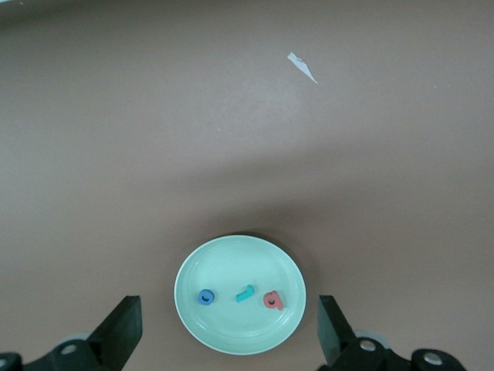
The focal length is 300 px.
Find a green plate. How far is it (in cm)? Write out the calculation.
Pixel: (228, 263)
Opposite edges: (174, 294), (305, 294)
Size in pixels = 305 - 174 = 131 px
Physical size ≈ 19.6 cm
Distance from the camera = focal length * physical size / size in pixels = 300 * 19.6 / 131 = 44.9 cm
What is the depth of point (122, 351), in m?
0.128
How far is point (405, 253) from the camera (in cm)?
45.0
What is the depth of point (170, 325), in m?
0.489
